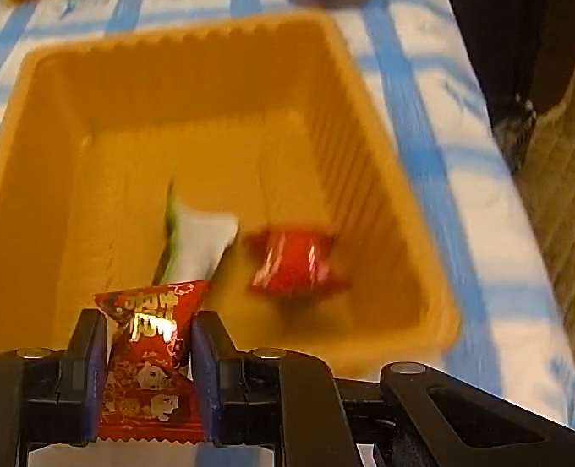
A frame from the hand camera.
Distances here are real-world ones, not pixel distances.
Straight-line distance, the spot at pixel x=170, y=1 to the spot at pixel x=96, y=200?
Somewhere around 284 mm.

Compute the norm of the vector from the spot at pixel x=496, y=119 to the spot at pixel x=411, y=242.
That's roughly 583 mm.

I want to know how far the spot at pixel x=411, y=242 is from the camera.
Maybe 276 mm.

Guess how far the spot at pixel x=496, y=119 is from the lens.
Roughly 794 mm from the viewpoint.

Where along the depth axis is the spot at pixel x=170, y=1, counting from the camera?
Approximately 589 mm.

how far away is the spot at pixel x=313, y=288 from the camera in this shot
It's roughly 308 mm from the lens.

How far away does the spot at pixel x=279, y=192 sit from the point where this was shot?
About 398 mm.

